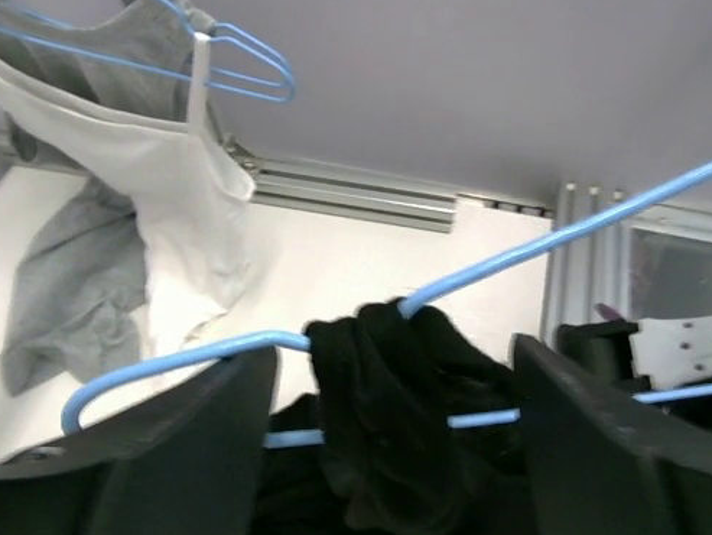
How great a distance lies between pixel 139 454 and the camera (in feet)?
0.248

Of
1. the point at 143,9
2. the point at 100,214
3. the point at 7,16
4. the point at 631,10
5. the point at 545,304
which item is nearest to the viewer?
the point at 143,9

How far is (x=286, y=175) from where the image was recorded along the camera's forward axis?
2.323ft

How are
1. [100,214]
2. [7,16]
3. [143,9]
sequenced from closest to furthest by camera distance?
1. [143,9]
2. [7,16]
3. [100,214]

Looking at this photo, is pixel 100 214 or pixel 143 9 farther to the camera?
pixel 100 214

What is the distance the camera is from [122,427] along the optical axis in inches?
3.51

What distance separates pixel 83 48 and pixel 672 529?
0.499 metres

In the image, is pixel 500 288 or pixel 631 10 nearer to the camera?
pixel 631 10

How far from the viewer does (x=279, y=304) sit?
641 mm

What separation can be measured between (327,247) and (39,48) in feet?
1.104

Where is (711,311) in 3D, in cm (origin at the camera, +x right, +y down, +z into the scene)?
(39.4, 4.9, 59.6)

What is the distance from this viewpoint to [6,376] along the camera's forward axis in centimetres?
60.2

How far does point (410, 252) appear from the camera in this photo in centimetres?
66.9

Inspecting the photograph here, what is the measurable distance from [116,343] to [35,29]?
12.12 inches

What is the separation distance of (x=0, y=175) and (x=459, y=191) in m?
0.601

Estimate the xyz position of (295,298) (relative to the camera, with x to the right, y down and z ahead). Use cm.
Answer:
(-6.7, 3.5, 64.5)

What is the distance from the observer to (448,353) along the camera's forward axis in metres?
0.161

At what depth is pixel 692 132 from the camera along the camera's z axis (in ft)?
1.933

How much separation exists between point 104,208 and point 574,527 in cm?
71.2

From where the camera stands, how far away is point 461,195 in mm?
721

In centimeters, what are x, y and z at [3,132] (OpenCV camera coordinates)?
(-45.8, -17.5, 77.3)

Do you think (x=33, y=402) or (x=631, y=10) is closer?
(x=631, y=10)

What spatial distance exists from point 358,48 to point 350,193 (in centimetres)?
16.4
